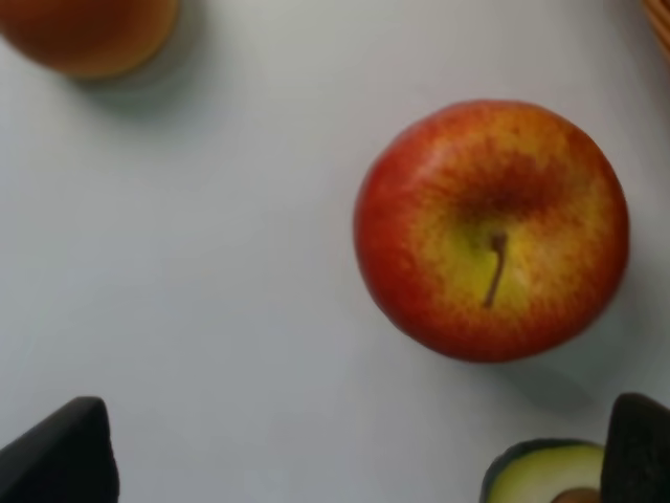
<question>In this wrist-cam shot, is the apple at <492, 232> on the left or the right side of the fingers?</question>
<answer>right</answer>
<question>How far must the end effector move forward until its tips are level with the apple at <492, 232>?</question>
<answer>5.8 cm</answer>
